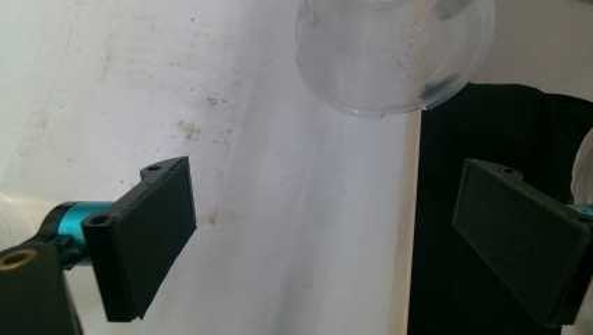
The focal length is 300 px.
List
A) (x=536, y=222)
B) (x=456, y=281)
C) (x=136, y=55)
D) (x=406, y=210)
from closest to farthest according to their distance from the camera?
(x=536, y=222)
(x=406, y=210)
(x=136, y=55)
(x=456, y=281)

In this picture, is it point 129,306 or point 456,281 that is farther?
point 456,281

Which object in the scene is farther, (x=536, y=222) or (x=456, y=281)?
(x=456, y=281)

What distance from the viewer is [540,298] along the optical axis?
0.199ft

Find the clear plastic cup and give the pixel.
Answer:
(392,52)

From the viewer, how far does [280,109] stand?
0.252 meters

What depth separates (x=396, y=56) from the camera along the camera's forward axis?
0.268m

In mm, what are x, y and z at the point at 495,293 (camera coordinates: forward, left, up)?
(332, -222, -141)

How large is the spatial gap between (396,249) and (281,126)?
13.1cm

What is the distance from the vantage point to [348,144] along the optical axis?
24.6 centimetres

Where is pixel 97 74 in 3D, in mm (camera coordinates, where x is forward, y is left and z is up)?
(256, 169, 78)

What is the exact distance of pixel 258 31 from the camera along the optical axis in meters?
0.271

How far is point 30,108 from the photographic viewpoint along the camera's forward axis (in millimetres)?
247

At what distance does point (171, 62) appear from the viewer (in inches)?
10.26

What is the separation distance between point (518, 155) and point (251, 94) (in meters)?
0.328

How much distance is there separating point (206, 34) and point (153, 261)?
242mm

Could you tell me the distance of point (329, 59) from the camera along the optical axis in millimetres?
266

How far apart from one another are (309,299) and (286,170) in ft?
0.316
